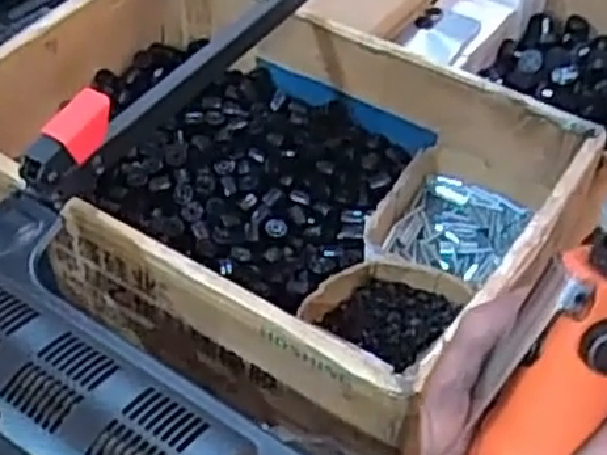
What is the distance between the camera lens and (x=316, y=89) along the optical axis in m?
1.011

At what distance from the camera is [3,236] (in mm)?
668

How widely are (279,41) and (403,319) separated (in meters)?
0.347

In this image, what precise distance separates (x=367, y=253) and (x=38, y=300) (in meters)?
0.342

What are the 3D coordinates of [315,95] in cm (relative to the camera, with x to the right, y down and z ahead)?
(1.2, -13.9, 101.2)

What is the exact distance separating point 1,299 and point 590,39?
78.6 centimetres

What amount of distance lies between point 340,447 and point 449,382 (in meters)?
0.380

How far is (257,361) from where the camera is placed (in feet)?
2.386

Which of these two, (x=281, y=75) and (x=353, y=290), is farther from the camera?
(x=281, y=75)

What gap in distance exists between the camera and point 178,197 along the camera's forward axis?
960 millimetres

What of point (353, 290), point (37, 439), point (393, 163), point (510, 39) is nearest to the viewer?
point (37, 439)

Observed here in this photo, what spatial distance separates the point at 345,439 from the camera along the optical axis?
71.5 cm

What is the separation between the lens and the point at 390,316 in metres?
0.837

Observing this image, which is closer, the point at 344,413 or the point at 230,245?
the point at 344,413

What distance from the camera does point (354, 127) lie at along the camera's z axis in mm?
997

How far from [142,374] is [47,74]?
1.597 ft

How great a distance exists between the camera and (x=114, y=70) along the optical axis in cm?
105.7

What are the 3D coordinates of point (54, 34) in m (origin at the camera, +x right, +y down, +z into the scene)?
(-0.249, -0.192, 0.949)

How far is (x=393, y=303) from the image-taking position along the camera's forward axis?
84.8 cm

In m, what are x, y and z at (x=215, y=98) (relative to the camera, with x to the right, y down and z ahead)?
(-0.094, -0.137, 1.023)

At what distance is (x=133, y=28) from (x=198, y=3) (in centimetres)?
8.0

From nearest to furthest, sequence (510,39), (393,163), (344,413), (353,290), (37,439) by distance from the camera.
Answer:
(37,439), (344,413), (353,290), (393,163), (510,39)

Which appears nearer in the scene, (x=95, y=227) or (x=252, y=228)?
(x=95, y=227)
